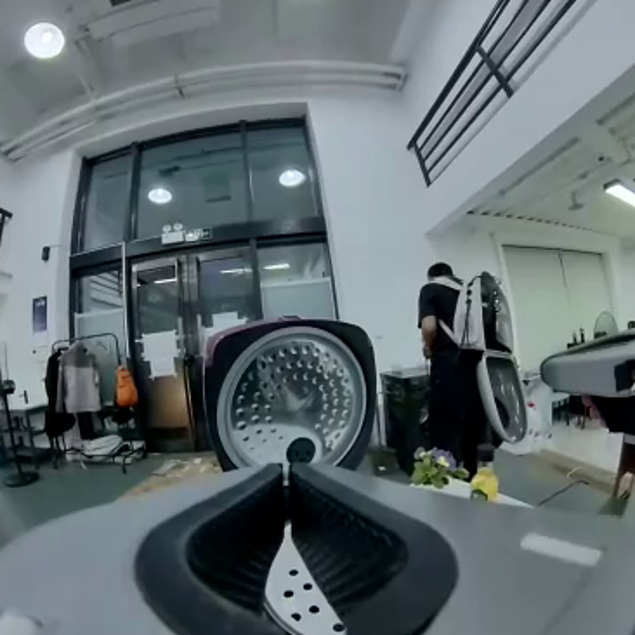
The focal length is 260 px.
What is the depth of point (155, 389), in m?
2.975
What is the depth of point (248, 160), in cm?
315.6
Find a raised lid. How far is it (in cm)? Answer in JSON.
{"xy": [290, 391], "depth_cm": 35.4}
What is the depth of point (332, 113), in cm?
282.8
